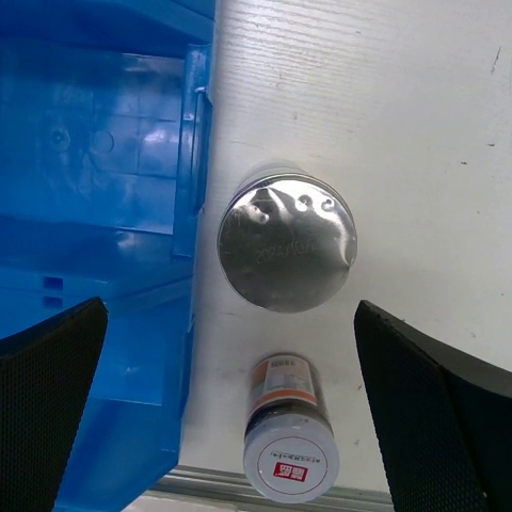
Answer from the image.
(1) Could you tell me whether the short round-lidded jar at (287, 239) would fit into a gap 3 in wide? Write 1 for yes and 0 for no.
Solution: 1
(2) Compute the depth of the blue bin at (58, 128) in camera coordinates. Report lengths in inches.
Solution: about 11.9 in
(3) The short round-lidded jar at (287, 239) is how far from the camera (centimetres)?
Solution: about 16.7 cm
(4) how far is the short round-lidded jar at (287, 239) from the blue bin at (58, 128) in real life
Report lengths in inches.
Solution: about 8.7 in
